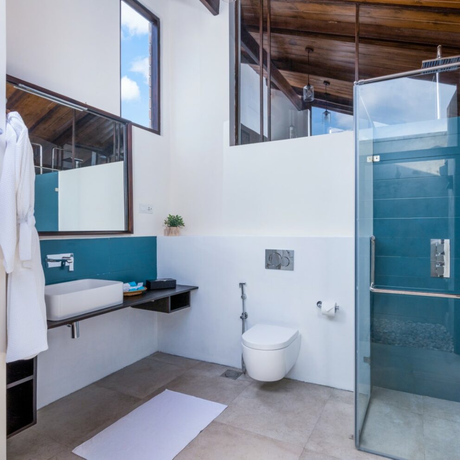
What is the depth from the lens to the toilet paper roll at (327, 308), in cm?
254.5
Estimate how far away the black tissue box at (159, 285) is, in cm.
304.1
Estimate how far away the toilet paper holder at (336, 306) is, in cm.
263.5
